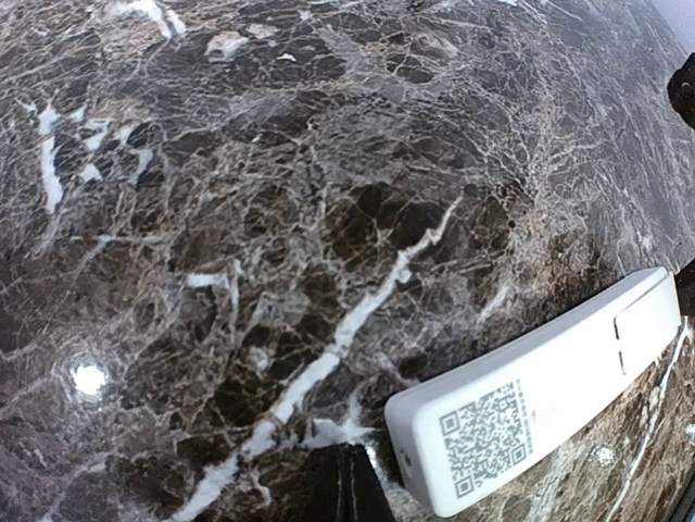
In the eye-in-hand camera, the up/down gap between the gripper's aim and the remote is 0.5 inches up.
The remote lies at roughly 3.3 inches from the camera.
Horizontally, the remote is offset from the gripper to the right.
